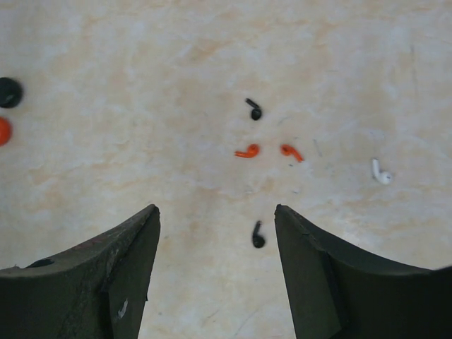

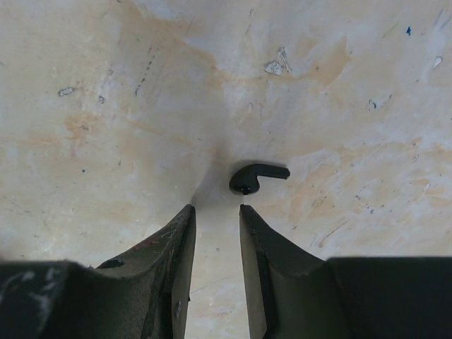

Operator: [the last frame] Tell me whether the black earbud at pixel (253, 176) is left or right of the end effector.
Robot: The answer is right.
